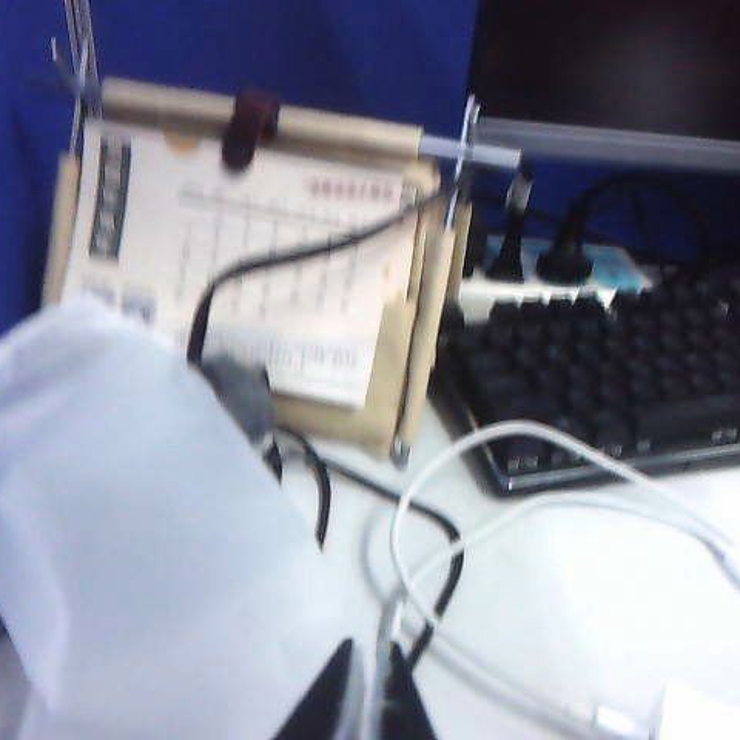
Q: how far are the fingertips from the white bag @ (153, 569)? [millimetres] Something like 157 mm.
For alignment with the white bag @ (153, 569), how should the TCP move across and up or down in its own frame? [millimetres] Shift 83 mm left and 86 mm down.
